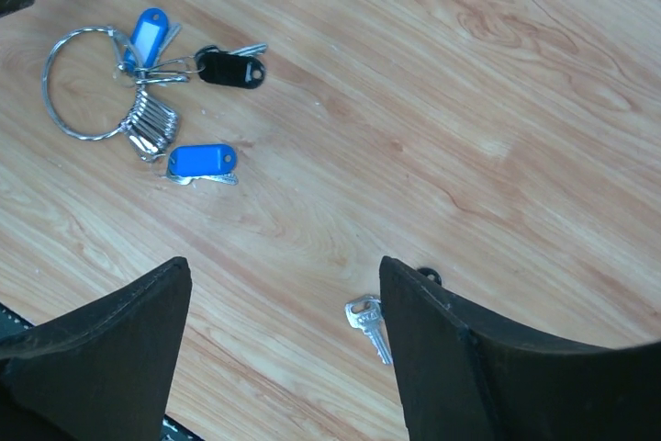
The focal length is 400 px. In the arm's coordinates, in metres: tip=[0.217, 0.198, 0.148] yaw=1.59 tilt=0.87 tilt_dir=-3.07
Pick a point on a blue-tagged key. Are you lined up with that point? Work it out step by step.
Blue-tagged key: at (209, 160)
Spot straight below the gripper: (292, 240)
Offset right in the image ~ -0.059 m
Offset up in the image ~ 0.058 m
Image right, in the arm's axes = (cos(yaw), sin(yaw)) = (cos(1.59), sin(1.59)) = (-0.019, 1.000)
Image up, in the arm's axes = (-sin(yaw), cos(yaw)) = (-1.000, -0.019)
Move = offset right * image right + offset up * image up = -0.059 * (-0.019, 1.000) + 0.058 * (-1.000, -0.019) = (-0.057, -0.060) m
Goal = tip + move = (0.217, 0.198) + (-0.057, -0.060) = (0.160, 0.138) m
Distance to move = sqrt((-0.057)**2 + (-0.060)**2) = 0.083 m
Lined up (within 0.02 m)? 0.083 >= 0.02, so no
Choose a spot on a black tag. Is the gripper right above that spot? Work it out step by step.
Black tag: at (233, 71)
Spot straight below the gripper: (292, 240)
Offset right in the image ~ -0.041 m
Offset up in the image ~ 0.121 m
Image right, in the arm's axes = (cos(yaw), sin(yaw)) = (cos(1.59), sin(1.59)) = (-0.019, 1.000)
Image up, in the arm's axes = (-sin(yaw), cos(yaw)) = (-1.000, -0.019)
Move = offset right * image right + offset up * image up = -0.041 * (-0.019, 1.000) + 0.121 * (-1.000, -0.019) = (-0.120, -0.043) m
Goal = tip + move = (0.217, 0.198) + (-0.120, -0.043) = (0.097, 0.155) m
Distance to move = sqrt((-0.120)**2 + (-0.043)**2) = 0.127 m
Lined up (within 0.02 m)? 0.127 >= 0.02, so no
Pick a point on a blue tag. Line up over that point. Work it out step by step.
Blue tag: at (150, 32)
Spot straight below the gripper: (292, 240)
Offset right in the image ~ -0.102 m
Offset up in the image ~ 0.151 m
Image right, in the arm's axes = (cos(yaw), sin(yaw)) = (cos(1.59), sin(1.59)) = (-0.019, 1.000)
Image up, in the arm's axes = (-sin(yaw), cos(yaw)) = (-1.000, -0.019)
Move = offset right * image right + offset up * image up = -0.102 * (-0.019, 1.000) + 0.151 * (-1.000, -0.019) = (-0.149, -0.105) m
Goal = tip + move = (0.217, 0.198) + (-0.149, -0.105) = (0.068, 0.093) m
Distance to move = sqrt((-0.149)**2 + (-0.105)**2) = 0.182 m
Lined up already (within 0.02 m)? 0.182 >= 0.02, so no
